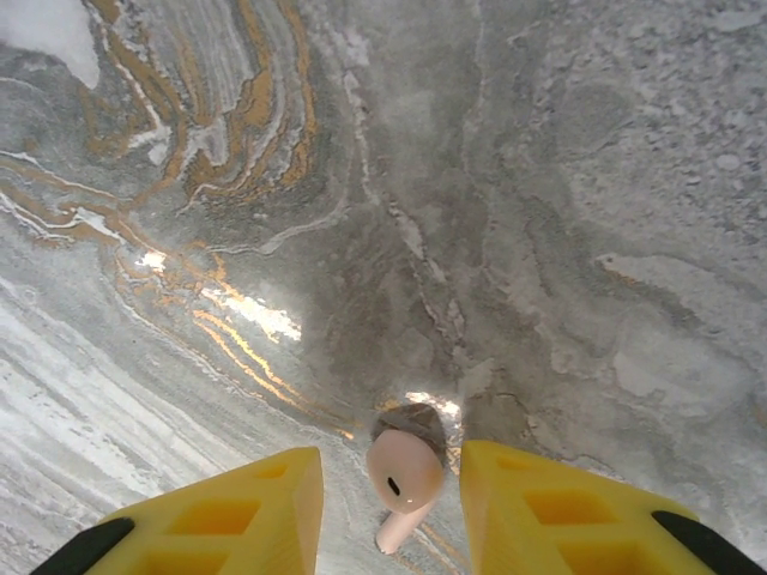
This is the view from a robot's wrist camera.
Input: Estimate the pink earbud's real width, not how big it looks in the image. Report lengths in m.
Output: 0.014
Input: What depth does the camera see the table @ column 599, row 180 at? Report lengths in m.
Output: 0.079
